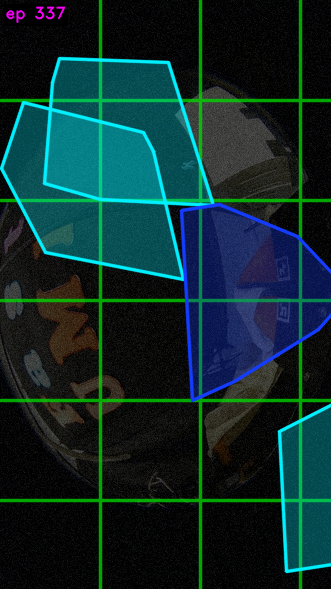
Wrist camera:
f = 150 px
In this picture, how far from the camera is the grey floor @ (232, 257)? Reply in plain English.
From where the picture was taken, the grey floor @ (232, 257) is about 1.039 m away.
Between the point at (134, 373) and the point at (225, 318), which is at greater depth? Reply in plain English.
Between the point at (225, 318) and the point at (134, 373), the one that lies farther from the camera is the point at (225, 318).
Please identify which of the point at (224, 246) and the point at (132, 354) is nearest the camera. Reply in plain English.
Between the point at (224, 246) and the point at (132, 354), the one that comes first in depth is the point at (132, 354).
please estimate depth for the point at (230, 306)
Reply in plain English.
From the lens, the point at (230, 306) is about 1.201 m away.
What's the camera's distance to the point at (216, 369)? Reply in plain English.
The camera's distance to the point at (216, 369) comes out to 1.158 m.
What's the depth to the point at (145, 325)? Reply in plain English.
The camera is separated from the point at (145, 325) by 0.760 m.
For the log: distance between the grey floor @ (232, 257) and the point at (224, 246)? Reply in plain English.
Going straight from the grey floor @ (232, 257) to the point at (224, 246) covers 0.116 m.
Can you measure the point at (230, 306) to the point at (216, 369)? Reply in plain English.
The estimated distance from the point at (216, 369) to the point at (230, 306) is 0.602 m.
